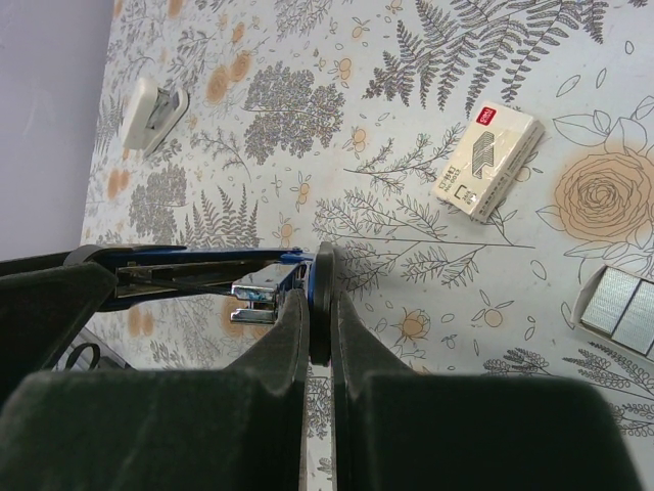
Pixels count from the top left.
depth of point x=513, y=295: 8 inches
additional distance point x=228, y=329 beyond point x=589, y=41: 7 inches
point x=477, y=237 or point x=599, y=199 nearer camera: point x=599, y=199
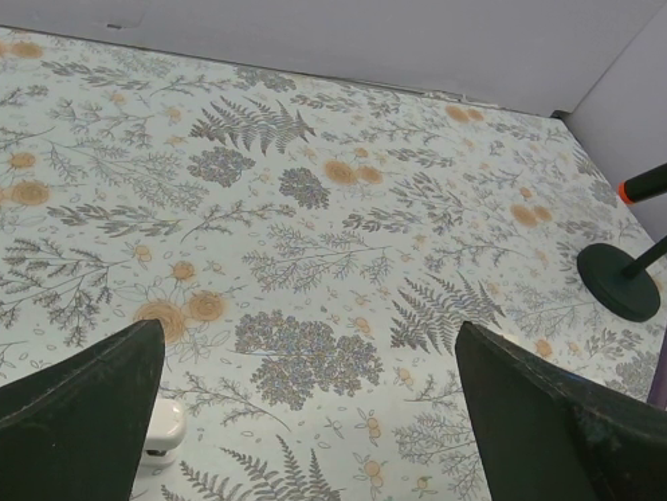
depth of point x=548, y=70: 35 inches
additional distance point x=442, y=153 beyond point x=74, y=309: 13 inches
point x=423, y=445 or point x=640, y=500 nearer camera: point x=640, y=500
